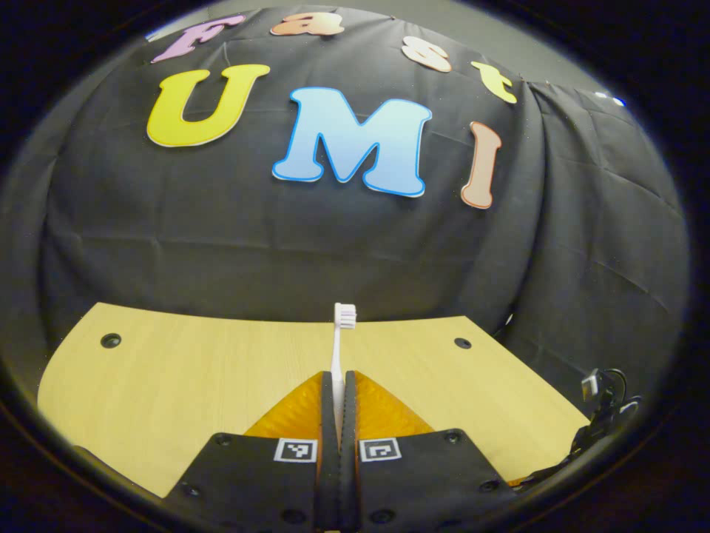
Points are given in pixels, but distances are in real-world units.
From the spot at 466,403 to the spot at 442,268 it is 47.9 cm.
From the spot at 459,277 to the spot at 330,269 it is 45.9 cm.
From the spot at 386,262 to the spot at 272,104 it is 61.3 cm.
